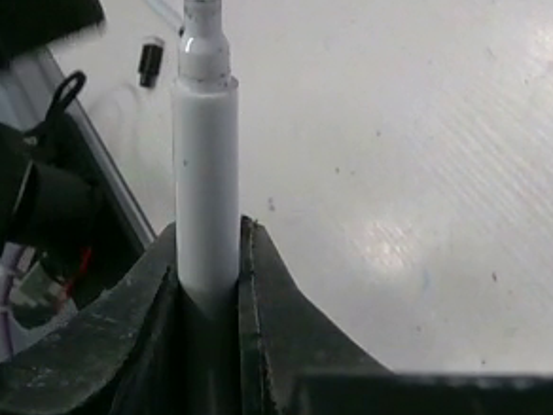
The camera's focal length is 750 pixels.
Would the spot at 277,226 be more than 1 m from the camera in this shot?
Nope
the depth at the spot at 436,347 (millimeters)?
That's 394 mm.
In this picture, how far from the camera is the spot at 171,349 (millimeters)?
Looks like 107 mm.
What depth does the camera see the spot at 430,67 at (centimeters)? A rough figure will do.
It's roughly 43 cm from the lens.
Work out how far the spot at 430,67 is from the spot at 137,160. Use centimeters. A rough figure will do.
Around 24 cm.
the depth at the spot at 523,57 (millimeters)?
398 mm, roughly.
